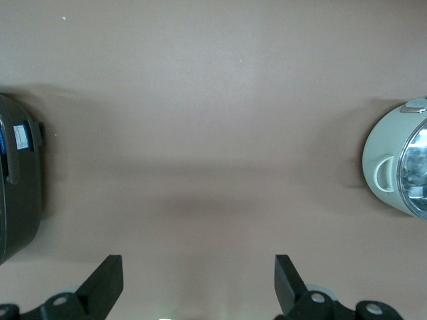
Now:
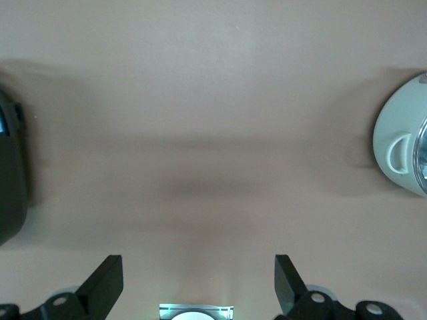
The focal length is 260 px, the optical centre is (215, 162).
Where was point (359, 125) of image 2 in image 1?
[349, 149]
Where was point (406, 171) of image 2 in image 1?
[392, 190]
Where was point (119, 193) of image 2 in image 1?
[128, 207]
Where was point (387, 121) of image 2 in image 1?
[374, 145]
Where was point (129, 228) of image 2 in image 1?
[135, 241]
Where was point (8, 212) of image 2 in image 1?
[25, 221]
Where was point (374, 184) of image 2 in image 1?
[365, 203]
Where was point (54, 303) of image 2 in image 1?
on the gripper
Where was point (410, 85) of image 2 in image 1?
[393, 113]
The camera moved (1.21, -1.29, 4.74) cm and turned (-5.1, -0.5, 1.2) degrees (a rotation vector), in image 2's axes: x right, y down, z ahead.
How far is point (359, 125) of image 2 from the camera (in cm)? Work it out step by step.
Match in image 1: (349, 149)
Lens distortion: small
Without the rotation = (349, 149) rotated by (5.1, 0.5, -1.2) degrees = (353, 123)
Shift in x = 353 − 359 = -6 px, too small to triangulate
Estimated depth ≈ 53.8 cm
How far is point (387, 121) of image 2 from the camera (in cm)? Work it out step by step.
Match in image 1: (374, 145)
Lens distortion: small
Without the rotation = (374, 145) rotated by (5.1, 0.5, -1.2) degrees = (378, 118)
Shift in x = 378 − 387 = -9 px, too small to triangulate
Estimated depth ≈ 48.2 cm
